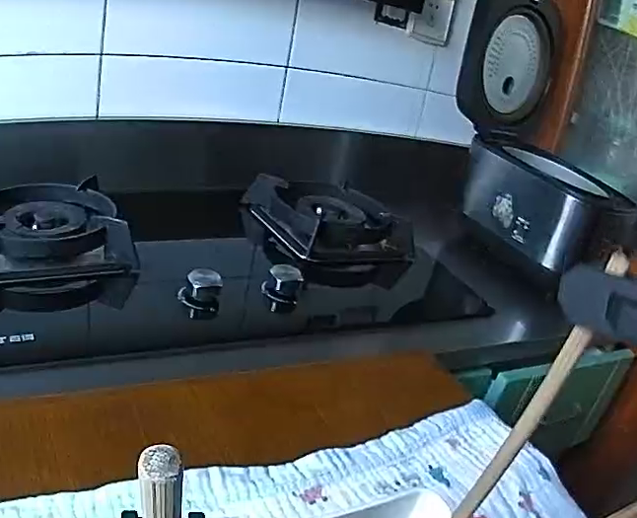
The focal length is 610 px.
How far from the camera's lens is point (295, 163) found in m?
1.12

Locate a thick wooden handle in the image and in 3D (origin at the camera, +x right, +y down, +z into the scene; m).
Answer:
(159, 500), at (-0.025, 0.039, 0.092)

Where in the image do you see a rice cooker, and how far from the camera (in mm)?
(533,175), 968 mm

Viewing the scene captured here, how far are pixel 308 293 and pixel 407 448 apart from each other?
1.001 feet

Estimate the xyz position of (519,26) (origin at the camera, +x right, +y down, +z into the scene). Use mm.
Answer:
(396, -445, 1054)

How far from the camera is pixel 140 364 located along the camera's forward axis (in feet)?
1.88

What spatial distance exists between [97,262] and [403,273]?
450 mm

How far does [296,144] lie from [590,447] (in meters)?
0.82

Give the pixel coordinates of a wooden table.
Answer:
[60, 421]

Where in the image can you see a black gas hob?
(188, 273)

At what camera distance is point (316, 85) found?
110.4 cm

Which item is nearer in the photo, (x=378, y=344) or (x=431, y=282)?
(x=378, y=344)

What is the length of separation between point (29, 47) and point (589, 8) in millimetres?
1059

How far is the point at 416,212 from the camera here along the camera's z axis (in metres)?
1.19

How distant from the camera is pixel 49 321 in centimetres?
60.1

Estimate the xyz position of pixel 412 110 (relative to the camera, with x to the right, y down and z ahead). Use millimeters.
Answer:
(204, -310, 1237)

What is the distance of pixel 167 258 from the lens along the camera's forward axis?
786 millimetres

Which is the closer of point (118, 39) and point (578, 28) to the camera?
point (118, 39)

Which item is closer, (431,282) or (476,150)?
(431,282)

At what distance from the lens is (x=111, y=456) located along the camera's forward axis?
1.435 ft

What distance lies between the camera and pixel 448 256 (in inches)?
40.59
